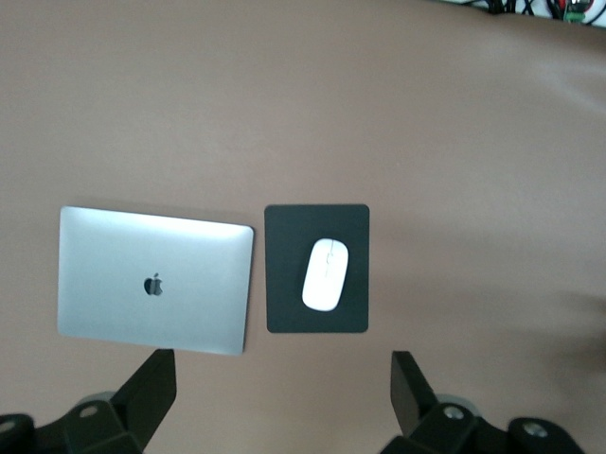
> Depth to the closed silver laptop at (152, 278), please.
57.9cm
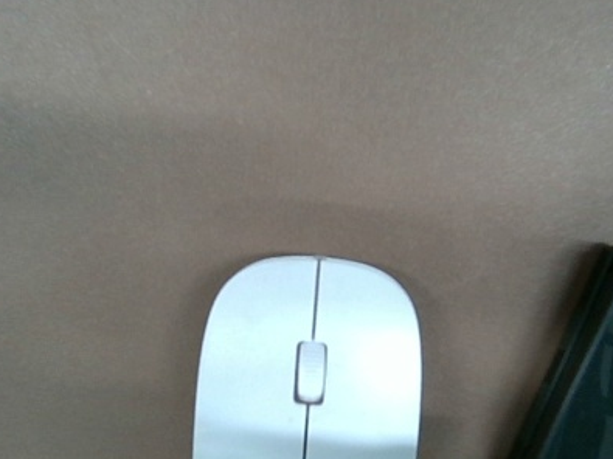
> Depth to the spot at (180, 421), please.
16.6cm
